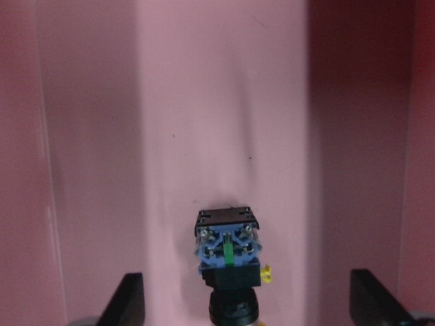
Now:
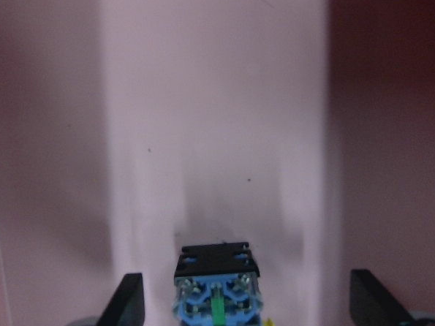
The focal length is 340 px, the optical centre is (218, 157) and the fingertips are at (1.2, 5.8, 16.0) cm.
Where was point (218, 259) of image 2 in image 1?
[227, 216]
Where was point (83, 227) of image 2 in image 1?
[122, 196]
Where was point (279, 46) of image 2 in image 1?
[271, 55]
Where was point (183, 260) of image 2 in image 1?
[201, 218]
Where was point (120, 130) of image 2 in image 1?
[152, 120]
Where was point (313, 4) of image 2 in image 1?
[296, 23]
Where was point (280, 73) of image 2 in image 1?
[272, 76]
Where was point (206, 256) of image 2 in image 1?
[219, 214]
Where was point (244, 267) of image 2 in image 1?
[248, 219]
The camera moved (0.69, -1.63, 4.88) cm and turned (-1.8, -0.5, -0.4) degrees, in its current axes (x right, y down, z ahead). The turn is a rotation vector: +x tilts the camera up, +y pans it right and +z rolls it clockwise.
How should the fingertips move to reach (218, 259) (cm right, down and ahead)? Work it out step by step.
Match in image 1: (227, 216)
Lens distortion: small
With the camera's turn undone = (227, 216) rotated by (1.8, 0.5, 0.4) degrees = (230, 205)
Parallax in y = 205 - 259 = -54 px
Pixels from centre = 205 - 157 = 48 px
Depth = (focal length * move down - pixels from centre * move ahead) / parallax = (340 * (-1.63) - 48 * 4.88) / (-54) = (-554.2 - 234.24) / (-54) = -788.44 / (-54) = 14.6 cm
Right of the camera = (x - centre x) * depth / focal length = (218 - 218) * 14.6 / 340 = 0.0 cm
Down from the camera = (y - centre y) * depth / focal length = (259 - 157) * 14.6 / 340 = 4.4 cm
Offset = (right, down, depth) - fingertips = (0.0, 4.4, 14.6) - (1.2, 5.8, 16.0) = (-1.2, -1.4, -1.4) cm
Would closing now pinch that exact spot? maybe
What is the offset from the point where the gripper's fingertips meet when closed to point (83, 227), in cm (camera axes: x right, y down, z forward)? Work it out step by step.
Match in image 1: (122, 196)
Lens distortion: small
With the camera's turn undone = (122, 196) rotated by (1.8, 0.5, 0.4) degrees = (125, 184)
Parallax in y = 184 - 227 = -43 px
Pixels from centre = 184 - 157 = 27 px
Depth = (focal length * move down - pixels from centre * move ahead) / parallax = (340 * (-1.63) - 27 * 4.88) / (-43) = (-554.2 - 131.76) / (-43) = -685.96 / (-43) = 16.0 cm
Right of the camera = (x - centre x) * depth / focal length = (83 - 218) * 16.0 / 340 = -6.4 cm
Down from the camera = (y - centre y) * depth / focal length = (227 - 157) * 16.0 / 340 = 3.3 cm
Offset = (right, down, depth) - fingertips = (-6.4, 3.3, 16.0) - (1.2, 5.8, 16.0) = (-7.6, -2.5, 0.0) cm
Would closing now pinch that exact spot? no
